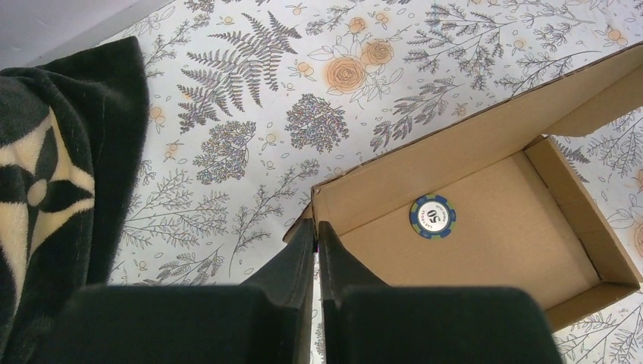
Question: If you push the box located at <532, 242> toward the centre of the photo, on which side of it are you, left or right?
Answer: right

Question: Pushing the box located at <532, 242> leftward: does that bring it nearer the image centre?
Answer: yes

